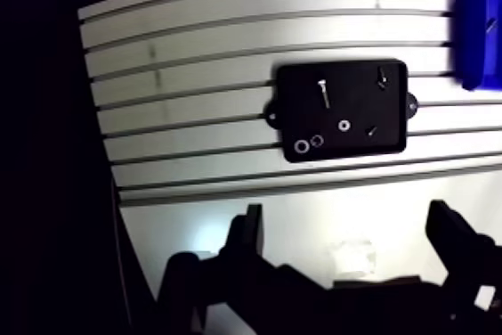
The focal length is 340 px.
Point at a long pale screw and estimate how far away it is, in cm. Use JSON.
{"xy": [325, 96], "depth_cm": 49.8}
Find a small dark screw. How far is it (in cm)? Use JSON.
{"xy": [373, 130], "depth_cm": 52.7}
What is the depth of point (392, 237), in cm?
61.0
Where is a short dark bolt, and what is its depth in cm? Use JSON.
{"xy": [382, 75], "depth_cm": 49.2}
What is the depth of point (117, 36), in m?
0.46
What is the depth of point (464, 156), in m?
0.56
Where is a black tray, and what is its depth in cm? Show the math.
Position in the image: (352, 147)
Edges: (338, 60), (343, 156)
Size in the image = √((343 - 338)² + (156 - 60)²) = 96 px
Actual size ≈ 15.1 cm
Depth = focal length · actual size / size in the image = 340 · 15.1 / 96 = 53.5 cm
